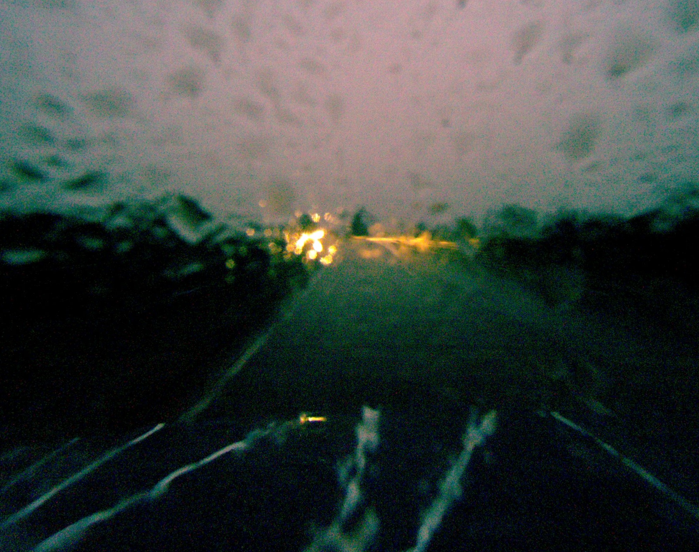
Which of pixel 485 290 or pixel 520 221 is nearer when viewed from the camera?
pixel 485 290

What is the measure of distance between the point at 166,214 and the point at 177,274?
65.8 m

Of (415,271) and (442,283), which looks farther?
(415,271)

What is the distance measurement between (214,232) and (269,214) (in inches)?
2896

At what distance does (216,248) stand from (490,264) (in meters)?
61.4

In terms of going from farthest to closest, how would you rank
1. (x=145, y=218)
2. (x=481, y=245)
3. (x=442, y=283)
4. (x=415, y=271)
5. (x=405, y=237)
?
(x=145, y=218)
(x=405, y=237)
(x=481, y=245)
(x=415, y=271)
(x=442, y=283)

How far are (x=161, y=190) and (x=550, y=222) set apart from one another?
68.7 metres

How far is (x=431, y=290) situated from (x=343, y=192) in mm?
6872

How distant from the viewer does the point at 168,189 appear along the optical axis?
65.1m

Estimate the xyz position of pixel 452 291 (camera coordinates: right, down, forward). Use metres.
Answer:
(2.70, 0.39, 9.26)

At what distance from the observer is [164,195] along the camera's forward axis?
61.3m

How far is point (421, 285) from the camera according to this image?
10.4 metres

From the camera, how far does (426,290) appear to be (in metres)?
9.65

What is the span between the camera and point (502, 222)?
5740 cm

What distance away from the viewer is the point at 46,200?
20984mm

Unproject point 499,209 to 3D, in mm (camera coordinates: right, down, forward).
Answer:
(25461, -11206, 57709)

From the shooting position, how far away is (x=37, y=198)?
20590 mm

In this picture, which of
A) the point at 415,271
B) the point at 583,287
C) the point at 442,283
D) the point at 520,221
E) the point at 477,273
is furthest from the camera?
the point at 520,221

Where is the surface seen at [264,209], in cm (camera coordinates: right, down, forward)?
(-232, -185, 985)

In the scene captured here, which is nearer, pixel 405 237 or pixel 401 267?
pixel 401 267

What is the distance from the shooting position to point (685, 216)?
26224 mm

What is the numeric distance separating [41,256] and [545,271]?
918 inches

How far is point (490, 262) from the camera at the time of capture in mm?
15183
